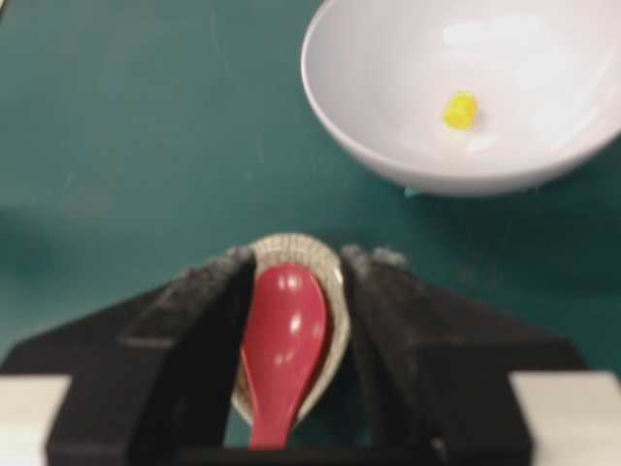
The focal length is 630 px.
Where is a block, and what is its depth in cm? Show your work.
Position in the image: (461, 110)
Opposite edges: (455, 128), (467, 92)
Span in pixels = √((467 - 455)² + (128 - 92)²) = 38 px
True span ≈ 1.8 cm
Distance = focal length × true span / span in pixels = 630 × 1.8 / 38 = 29.8 cm
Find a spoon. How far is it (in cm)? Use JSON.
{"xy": [283, 329], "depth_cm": 26.6}
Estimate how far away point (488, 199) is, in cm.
30.9
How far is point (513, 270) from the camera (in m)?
0.29
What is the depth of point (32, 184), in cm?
36.7
